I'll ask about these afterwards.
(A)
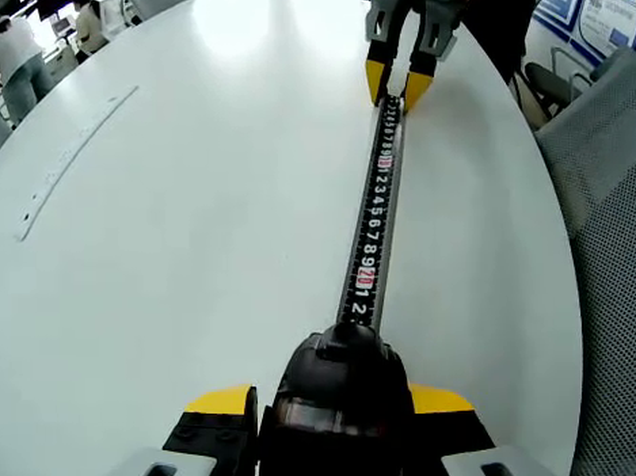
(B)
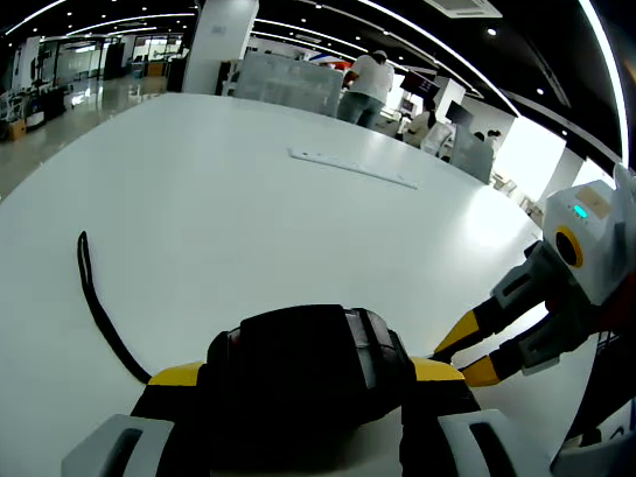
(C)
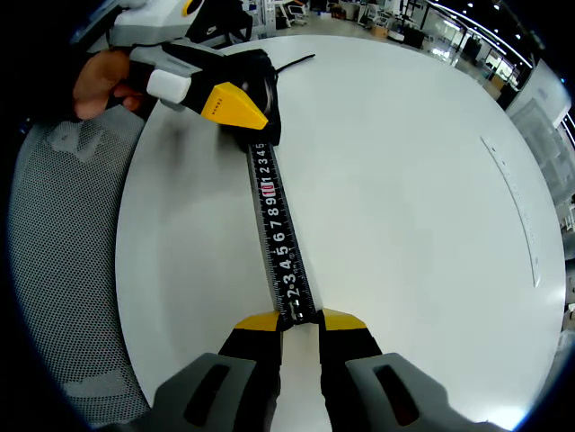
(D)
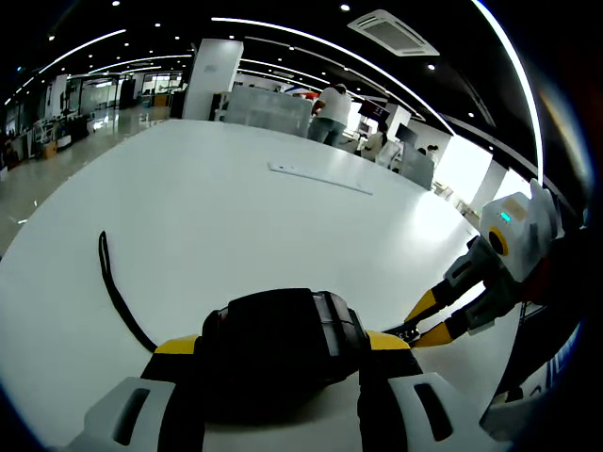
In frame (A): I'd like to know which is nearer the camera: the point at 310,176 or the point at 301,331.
the point at 301,331
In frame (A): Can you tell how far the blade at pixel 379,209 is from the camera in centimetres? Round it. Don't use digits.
twenty centimetres
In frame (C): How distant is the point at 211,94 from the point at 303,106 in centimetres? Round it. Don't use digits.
thirteen centimetres
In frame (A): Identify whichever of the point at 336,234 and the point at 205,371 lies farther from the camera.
the point at 336,234
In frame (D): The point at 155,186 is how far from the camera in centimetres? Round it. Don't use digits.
twenty-five centimetres
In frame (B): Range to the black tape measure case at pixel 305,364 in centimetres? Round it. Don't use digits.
seven centimetres
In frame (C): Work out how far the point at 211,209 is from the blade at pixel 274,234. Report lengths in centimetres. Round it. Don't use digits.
seven centimetres
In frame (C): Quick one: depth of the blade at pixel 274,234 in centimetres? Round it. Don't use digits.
thirteen centimetres
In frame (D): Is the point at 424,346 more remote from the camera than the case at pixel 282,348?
yes
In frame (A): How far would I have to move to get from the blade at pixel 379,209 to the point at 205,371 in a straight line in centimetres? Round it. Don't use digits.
sixteen centimetres
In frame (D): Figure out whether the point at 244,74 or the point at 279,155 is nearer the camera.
the point at 279,155
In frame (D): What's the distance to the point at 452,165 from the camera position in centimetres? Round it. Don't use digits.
three hundred eighty-five centimetres
